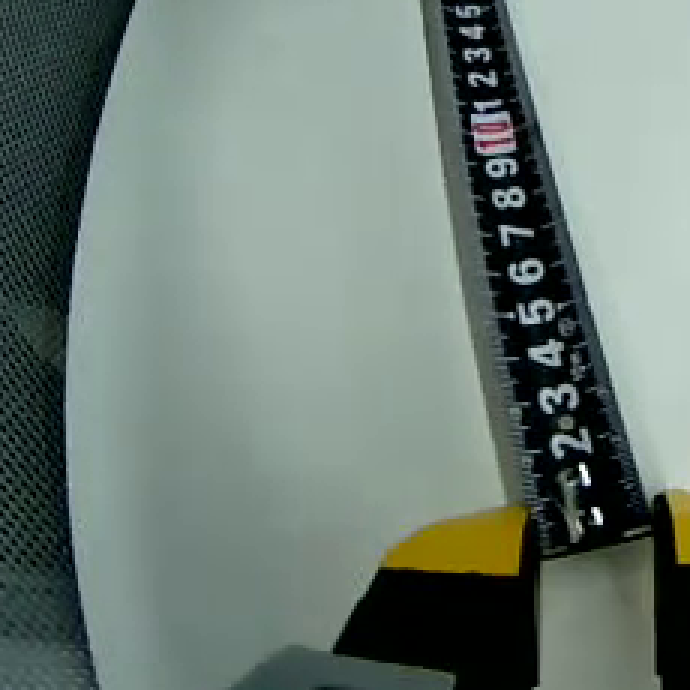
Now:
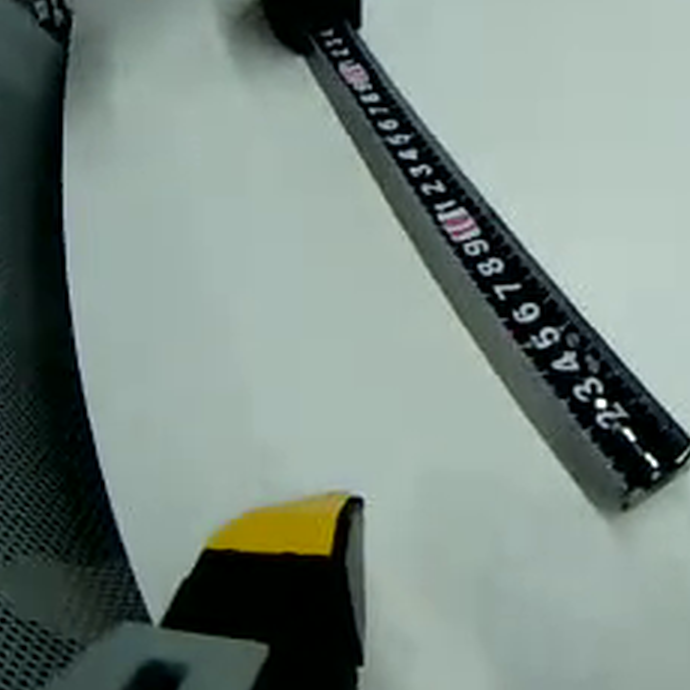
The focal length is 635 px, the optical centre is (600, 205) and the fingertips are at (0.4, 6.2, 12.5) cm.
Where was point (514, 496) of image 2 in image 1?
[441, 452]
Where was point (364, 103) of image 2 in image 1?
out of view
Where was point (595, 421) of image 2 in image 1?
[548, 443]
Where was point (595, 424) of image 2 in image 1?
[546, 447]
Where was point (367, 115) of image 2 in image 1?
out of view
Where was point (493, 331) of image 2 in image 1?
[477, 281]
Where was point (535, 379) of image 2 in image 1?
[499, 363]
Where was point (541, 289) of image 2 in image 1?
[555, 247]
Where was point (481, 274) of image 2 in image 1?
[492, 205]
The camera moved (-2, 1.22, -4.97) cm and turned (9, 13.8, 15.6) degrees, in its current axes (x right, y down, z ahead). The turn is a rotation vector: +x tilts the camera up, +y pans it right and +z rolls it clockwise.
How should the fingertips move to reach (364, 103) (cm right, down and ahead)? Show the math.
In image 1: out of view, so can't triangulate
Depth by eye ≈ 23.4 cm
Right of the camera ≈ -9.2 cm
Down from the camera ≈ -4.0 cm
From the fingertips = (right, down, depth) - fingertips = (-9.2, -4.0, 23.4) - (0.4, 6.2, 12.5) = (-9.6, -10.2, 10.9) cm
If I closed now, would that point be between the fingertips? no
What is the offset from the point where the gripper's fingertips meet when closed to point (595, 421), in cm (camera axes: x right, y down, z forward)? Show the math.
In image 1: (548, 443)
Lens distortion: small
Corrected for the turn = (548, 443) rotated by (-9, -13.8, -15.6) degrees = (469, 605)
Parallax in y = 605 - 421 = 184 px
Pixels from centre = 605 - 205 = 400 px
Depth = (focal length · move down - pixels from centre · move ahead) / parallax = (635 · 1.22 - 400 · (-4.97)) / 184 = (774.7 - (-1988)) / 184 = 2762.7 / 184 = 15.0 cm
Right of the camera ≈ -0.1 cm
Down from the camera ≈ 5.3 cm
From the fingertips = (right, down, depth) - fingertips = (-0.1, 5.3, 15.0) - (0.4, 6.2, 12.5) = (-0.5, -0.9, 2.5) cm
If I closed now, would that point be between the fingertips? no
